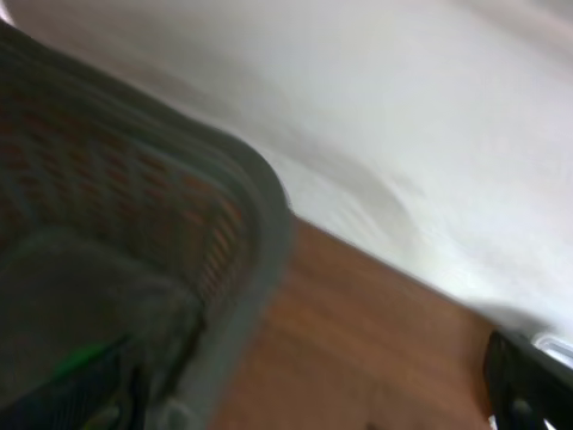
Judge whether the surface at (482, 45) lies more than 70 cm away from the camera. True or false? False.
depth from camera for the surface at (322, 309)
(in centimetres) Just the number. 51.8
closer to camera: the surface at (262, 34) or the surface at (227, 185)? surface at (227, 185)
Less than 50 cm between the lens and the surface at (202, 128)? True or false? True.
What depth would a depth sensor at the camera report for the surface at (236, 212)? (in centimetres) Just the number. 27.1
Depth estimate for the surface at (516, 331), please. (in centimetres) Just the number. 55.3
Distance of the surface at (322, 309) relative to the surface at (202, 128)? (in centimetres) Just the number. 33.1
